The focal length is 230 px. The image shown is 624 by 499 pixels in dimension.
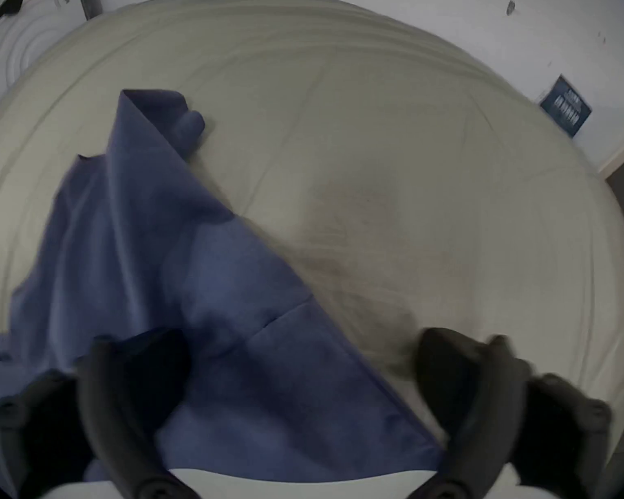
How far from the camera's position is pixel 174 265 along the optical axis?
0.08 metres

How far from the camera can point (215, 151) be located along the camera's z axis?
0.10 metres

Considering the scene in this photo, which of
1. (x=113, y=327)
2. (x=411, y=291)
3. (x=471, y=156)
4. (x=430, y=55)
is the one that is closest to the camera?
(x=113, y=327)

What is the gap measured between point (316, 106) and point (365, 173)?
2.01 inches

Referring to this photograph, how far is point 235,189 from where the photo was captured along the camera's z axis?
0.09m

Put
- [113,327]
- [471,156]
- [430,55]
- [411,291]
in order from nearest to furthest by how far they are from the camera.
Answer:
[113,327], [411,291], [471,156], [430,55]

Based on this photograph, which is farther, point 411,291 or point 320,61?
point 320,61

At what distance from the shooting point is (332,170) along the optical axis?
104 millimetres

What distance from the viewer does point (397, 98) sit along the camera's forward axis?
0.13m

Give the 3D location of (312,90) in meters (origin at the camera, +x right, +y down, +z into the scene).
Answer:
(0.001, -0.097, 0.120)

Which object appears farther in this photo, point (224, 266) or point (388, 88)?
point (388, 88)

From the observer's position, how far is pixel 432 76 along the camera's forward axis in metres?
0.16

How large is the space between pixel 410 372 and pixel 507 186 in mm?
146

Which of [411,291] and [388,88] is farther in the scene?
[388,88]

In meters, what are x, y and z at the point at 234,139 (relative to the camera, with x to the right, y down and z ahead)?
(-0.038, -0.053, 0.101)

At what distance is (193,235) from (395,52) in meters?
0.25

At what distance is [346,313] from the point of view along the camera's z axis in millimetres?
89

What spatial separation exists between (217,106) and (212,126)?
17 millimetres

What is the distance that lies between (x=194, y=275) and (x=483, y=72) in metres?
0.45

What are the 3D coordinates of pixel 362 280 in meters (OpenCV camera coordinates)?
(0.021, 0.013, 0.093)

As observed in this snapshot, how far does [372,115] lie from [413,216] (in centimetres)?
6.8

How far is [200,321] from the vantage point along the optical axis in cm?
8.2

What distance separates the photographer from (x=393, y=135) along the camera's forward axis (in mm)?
118
